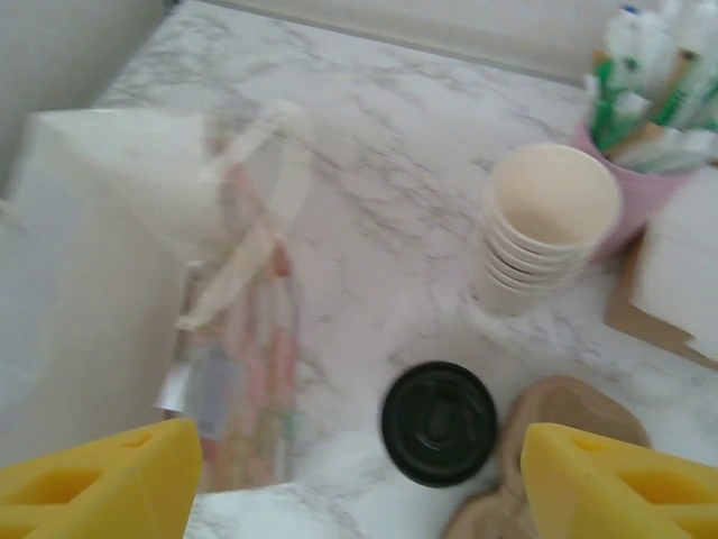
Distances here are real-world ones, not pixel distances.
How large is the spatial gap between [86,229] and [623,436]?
440mm

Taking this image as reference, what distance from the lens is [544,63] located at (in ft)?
2.00

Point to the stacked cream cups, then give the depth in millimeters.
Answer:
(550, 218), 316 millimeters

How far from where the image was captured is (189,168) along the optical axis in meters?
0.32

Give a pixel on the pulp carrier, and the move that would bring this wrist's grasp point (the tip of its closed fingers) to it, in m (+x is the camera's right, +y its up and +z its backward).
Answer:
(560,398), offset (0.167, -0.069, -0.273)

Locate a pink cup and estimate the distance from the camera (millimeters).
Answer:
[645, 197], 377 millimeters

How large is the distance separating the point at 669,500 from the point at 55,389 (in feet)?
1.09

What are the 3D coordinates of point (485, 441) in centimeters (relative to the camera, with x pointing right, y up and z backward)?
(8.9, -11.9, -31.2)

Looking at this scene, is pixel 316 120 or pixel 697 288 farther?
pixel 316 120

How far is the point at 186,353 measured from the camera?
0.708ft

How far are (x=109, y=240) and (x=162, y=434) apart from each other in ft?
1.01

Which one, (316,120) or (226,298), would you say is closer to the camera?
(226,298)

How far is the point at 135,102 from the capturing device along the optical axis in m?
0.65

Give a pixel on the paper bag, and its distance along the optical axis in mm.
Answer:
(102, 282), 335 mm

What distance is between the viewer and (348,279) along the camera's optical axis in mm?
503

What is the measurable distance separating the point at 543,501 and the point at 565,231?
264 mm

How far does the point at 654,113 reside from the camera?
341 mm

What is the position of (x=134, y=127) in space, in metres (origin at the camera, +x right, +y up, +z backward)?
(-0.147, 0.095, -0.287)

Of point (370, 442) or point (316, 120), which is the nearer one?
point (370, 442)

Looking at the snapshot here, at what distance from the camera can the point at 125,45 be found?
0.73 m

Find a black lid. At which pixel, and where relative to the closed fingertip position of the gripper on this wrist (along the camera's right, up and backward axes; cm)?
[438, 423], offset (5.6, -7.3, -22.3)

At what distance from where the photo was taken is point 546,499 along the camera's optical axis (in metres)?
0.08
